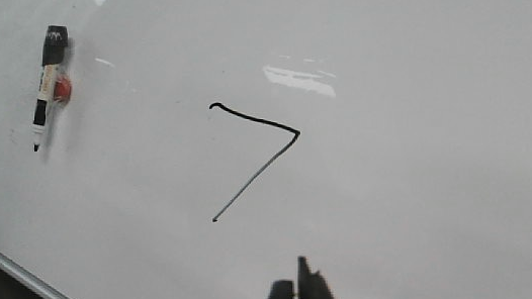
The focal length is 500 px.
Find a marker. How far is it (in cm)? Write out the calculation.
Location: (56, 40)
Opposite edges: (34, 150), (59, 27)
Apparent span = √((59 - 34)² + (150 - 27)²) = 126 px
Physical span ≈ 14.9 cm
Distance = focal length · physical span / apparent span = 500 · 14.9 / 126 = 59.1 cm
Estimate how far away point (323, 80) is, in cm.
41.2
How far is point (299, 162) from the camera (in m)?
0.420
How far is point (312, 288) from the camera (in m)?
0.108
